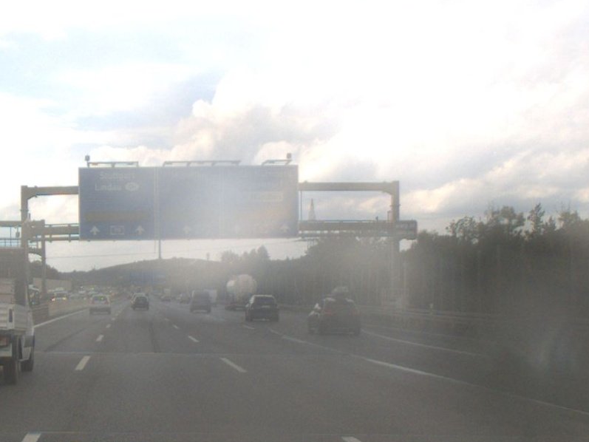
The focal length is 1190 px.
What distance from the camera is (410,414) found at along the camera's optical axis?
15696mm

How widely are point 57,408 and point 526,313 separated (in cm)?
3570

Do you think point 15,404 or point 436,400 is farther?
point 436,400

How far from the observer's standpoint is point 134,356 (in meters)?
28.2

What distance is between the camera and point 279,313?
74.2 meters

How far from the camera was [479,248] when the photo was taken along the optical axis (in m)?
66.9

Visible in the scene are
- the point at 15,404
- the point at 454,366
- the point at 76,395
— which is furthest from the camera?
the point at 454,366

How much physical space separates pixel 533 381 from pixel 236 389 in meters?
5.96

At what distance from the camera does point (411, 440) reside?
41.5 ft

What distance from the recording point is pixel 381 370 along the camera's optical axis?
972 inches

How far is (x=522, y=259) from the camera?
179ft

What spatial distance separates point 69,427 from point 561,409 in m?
6.98

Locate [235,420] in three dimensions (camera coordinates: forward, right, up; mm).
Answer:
(14002, -693, -2251)

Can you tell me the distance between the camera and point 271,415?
15.0m

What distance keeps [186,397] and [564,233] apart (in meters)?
34.4

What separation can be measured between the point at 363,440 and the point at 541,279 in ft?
134

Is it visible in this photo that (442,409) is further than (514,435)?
Yes

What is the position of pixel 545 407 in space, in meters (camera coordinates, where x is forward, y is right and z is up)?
(16.83, 3.44, -2.46)

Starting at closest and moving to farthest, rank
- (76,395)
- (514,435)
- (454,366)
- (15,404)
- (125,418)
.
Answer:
(514,435) → (125,418) → (15,404) → (76,395) → (454,366)

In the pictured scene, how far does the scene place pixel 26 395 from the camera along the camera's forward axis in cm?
1755

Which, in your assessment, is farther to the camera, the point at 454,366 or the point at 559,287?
the point at 559,287

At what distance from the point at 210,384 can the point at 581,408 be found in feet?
19.9

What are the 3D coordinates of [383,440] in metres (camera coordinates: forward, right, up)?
(12.65, 0.94, -2.20)
